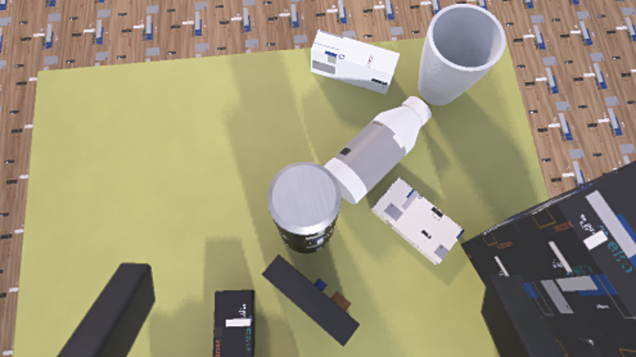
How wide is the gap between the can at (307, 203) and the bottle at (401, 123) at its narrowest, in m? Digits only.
0.019
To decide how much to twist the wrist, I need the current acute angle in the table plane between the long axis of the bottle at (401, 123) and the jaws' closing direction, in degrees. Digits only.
47
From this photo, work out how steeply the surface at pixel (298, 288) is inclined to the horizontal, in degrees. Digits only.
0
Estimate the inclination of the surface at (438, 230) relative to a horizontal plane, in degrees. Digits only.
0
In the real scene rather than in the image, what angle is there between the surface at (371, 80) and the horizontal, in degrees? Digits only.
90
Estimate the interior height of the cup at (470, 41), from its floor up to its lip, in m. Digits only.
0.095
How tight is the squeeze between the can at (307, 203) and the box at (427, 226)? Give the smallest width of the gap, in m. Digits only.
0.039
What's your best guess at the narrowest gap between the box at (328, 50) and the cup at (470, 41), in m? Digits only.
0.022
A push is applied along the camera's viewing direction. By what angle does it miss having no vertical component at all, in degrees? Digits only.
75
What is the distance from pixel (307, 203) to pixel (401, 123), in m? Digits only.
0.156
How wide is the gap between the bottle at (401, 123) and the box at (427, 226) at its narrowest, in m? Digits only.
0.011
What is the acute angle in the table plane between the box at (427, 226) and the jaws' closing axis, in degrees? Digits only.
39
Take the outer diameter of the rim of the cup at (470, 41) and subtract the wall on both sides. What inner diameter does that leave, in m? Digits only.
0.061
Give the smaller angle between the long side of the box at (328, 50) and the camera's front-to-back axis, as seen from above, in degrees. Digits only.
74
